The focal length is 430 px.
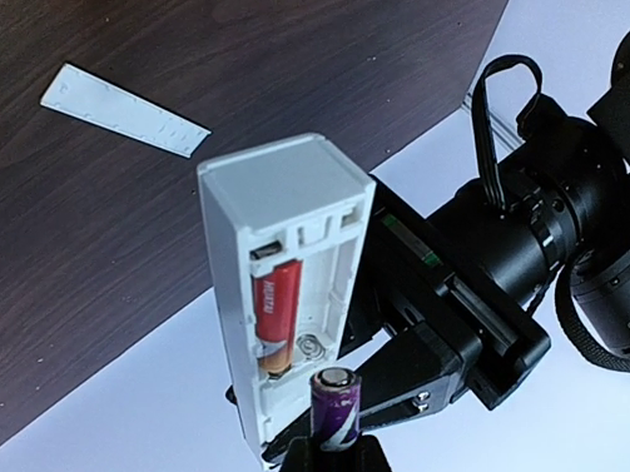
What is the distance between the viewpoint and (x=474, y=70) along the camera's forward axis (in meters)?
0.640

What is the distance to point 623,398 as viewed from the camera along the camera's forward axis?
0.587 meters

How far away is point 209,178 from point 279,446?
0.105 m

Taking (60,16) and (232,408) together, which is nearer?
(60,16)

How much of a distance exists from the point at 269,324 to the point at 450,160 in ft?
2.319

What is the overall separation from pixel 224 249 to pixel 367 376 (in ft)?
0.251

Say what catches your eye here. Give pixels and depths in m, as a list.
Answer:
- table [68, 284]: 0.357 m

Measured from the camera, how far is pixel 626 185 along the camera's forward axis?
16.4 cm

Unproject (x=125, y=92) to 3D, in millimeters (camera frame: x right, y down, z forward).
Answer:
(-121, -91, 242)

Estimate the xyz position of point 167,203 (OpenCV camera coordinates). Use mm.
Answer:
(-136, -30, 376)

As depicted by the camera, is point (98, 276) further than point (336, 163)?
Yes

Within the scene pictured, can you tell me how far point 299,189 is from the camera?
78 millimetres

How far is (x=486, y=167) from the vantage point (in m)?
0.151

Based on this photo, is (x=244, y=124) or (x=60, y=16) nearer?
(x=60, y=16)

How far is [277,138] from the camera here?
0.420m

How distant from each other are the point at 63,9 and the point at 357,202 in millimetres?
196

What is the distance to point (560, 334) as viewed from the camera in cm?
62.8

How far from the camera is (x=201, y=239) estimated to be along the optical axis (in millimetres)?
479
